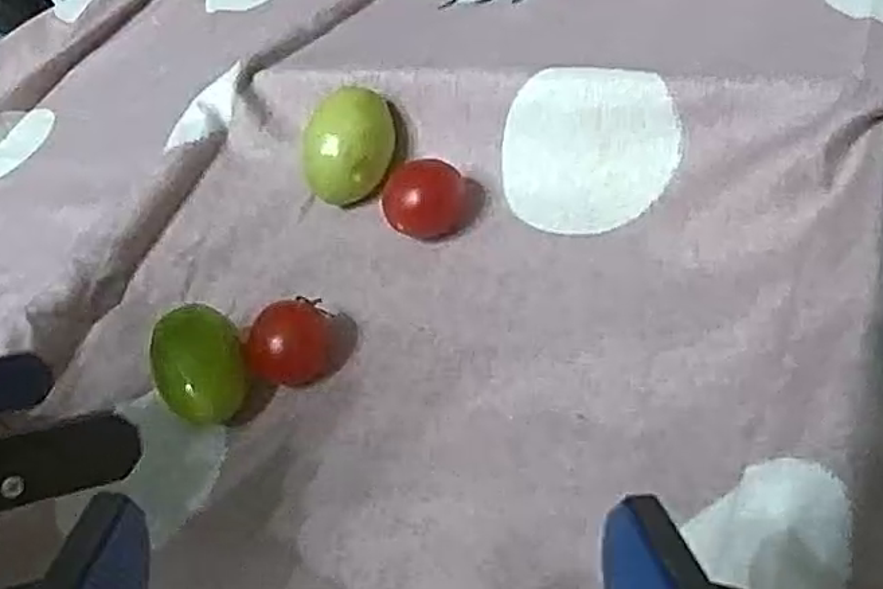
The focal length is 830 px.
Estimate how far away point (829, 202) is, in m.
0.219
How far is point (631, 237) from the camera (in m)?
0.266
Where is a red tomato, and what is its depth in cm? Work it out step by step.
Pixel: (426, 192)
Opposite edges: (381, 199), (468, 199)
Size in pixels = 468 - 381 = 87 px
Real size ≈ 3.1 cm
Depth = focal length · real size / size in pixels = 830 · 3.1 / 87 = 29.6 cm
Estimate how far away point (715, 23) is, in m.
0.321
